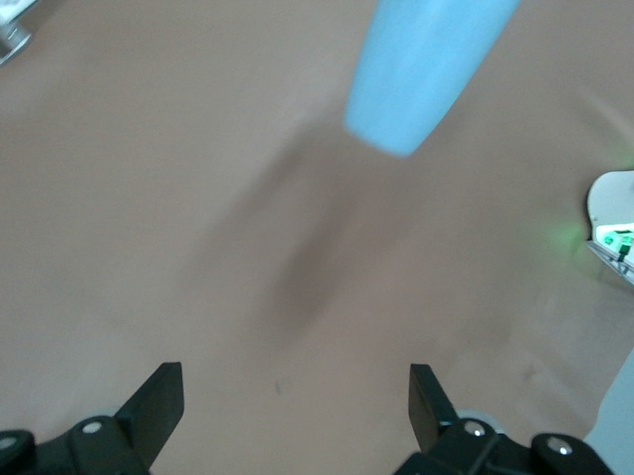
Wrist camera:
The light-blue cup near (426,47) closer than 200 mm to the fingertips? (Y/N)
N.
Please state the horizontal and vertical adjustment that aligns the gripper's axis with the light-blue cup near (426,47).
87 mm to the right, 192 mm up.
